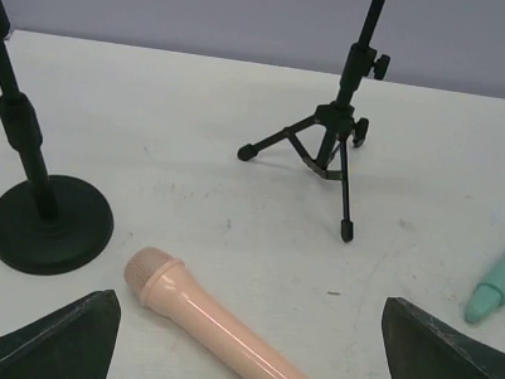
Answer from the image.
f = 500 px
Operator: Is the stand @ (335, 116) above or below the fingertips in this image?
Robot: The stand @ (335, 116) appears above the fingertips in the image.
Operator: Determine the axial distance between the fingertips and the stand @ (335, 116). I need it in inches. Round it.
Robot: That'd be 13 inches.
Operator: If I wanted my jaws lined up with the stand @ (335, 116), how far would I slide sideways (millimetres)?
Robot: My estimate is 69 millimetres right.
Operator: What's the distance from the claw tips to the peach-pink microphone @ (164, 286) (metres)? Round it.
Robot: The fingertips are 0.27 metres from the peach-pink microphone @ (164, 286).
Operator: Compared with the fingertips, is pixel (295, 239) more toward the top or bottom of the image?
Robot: Pixel (295, 239) is nearer the top of the image than the fingertips.
